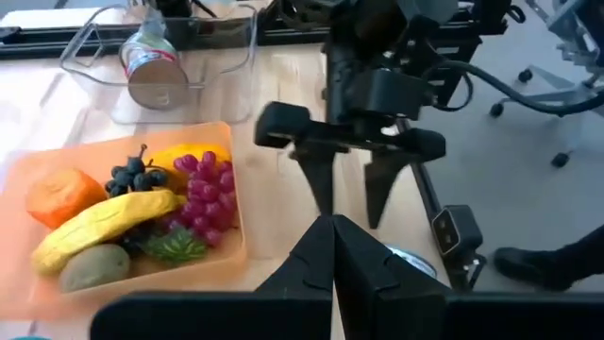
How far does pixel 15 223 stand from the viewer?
13.06 inches

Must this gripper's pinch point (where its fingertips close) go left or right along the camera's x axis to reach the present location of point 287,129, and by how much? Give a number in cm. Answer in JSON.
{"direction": "left", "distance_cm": 2.5}

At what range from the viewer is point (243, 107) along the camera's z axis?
49.7cm

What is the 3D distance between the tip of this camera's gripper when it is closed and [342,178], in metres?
0.314

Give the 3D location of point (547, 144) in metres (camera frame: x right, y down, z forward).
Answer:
(1.251, -0.148, 1.555)

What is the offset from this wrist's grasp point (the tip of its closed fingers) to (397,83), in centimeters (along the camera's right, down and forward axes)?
(6.2, -8.9, 12.8)

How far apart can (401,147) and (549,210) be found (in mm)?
1449

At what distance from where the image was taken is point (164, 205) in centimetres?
32.4

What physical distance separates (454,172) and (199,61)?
4.226ft

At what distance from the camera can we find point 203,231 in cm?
33.2

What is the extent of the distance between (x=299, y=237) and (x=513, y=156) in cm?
155.8

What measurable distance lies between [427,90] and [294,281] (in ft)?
0.749

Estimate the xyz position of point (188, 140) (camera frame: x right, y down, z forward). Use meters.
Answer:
(-0.147, -0.041, 0.386)

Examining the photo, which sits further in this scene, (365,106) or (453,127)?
(453,127)

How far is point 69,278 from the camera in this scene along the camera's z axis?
0.282 meters

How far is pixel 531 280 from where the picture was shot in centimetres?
115.2

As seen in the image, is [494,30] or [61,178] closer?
[61,178]

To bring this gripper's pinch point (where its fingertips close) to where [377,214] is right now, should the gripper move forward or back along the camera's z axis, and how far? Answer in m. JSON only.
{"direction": "forward", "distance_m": 0.183}

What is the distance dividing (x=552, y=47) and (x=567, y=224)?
1.382 meters

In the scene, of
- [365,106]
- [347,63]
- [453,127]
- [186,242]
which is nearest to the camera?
[365,106]

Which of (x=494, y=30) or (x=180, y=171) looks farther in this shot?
(x=494, y=30)

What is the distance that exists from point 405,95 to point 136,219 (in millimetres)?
277

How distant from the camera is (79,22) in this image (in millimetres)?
624

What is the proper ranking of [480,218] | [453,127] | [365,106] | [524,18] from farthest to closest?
[453,127] → [480,218] → [524,18] → [365,106]

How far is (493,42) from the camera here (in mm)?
2053

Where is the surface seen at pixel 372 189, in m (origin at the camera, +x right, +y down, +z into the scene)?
(0.068, 0.016, 0.307)

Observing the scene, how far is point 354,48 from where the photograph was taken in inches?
11.42
